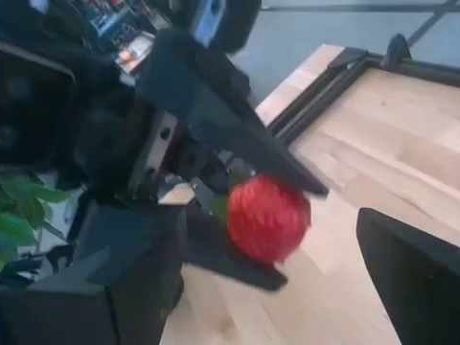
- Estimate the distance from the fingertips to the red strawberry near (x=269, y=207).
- roughly 1.0 cm
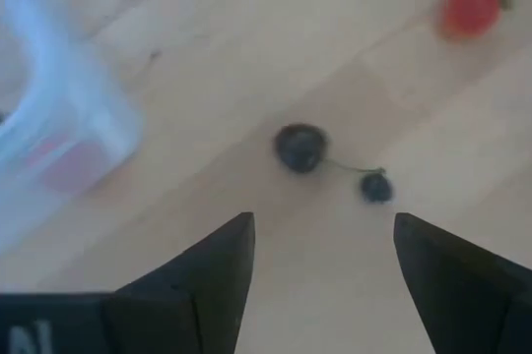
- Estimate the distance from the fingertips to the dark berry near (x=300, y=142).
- roughly 6.2 cm
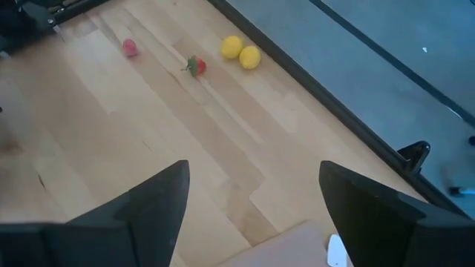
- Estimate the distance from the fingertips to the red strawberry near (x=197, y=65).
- roughly 41.0 cm
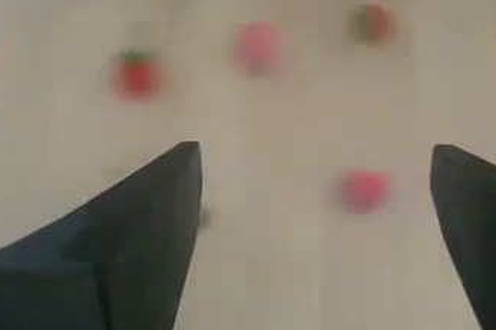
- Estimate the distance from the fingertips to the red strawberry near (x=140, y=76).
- roughly 24.3 cm
